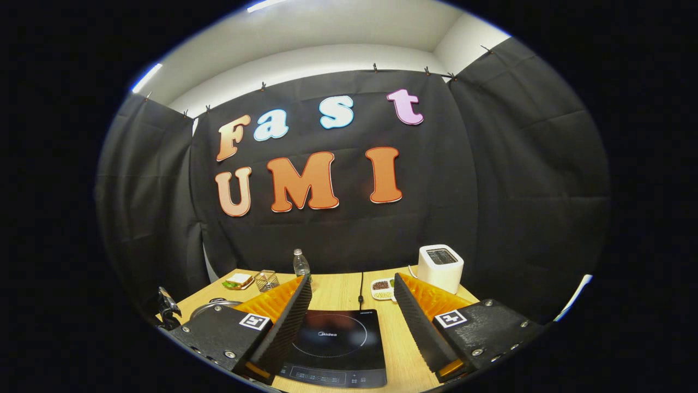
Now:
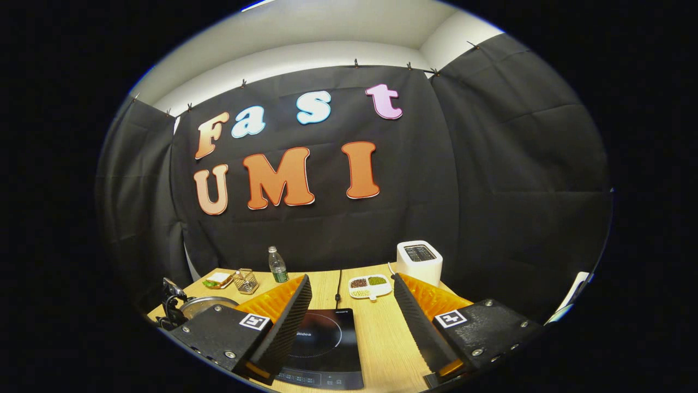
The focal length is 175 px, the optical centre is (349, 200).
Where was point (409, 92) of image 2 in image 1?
[429, 97]
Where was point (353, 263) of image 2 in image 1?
[375, 266]
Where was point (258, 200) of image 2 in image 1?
[282, 203]
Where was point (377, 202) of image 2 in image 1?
[400, 206]
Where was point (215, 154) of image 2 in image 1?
[237, 156]
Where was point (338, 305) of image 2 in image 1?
[361, 307]
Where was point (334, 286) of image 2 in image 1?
[356, 288]
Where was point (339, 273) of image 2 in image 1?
[361, 275]
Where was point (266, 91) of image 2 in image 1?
[288, 95]
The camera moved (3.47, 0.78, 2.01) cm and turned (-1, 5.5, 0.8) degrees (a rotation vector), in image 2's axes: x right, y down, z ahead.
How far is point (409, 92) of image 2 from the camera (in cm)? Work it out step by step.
Match in image 1: (429, 97)
Lens distortion: too large to triangulate
Estimated depth ≈ 82.5 cm
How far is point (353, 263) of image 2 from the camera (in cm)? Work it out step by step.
Match in image 1: (375, 266)
Lens distortion: too large to triangulate
Estimated depth ≈ 83.2 cm
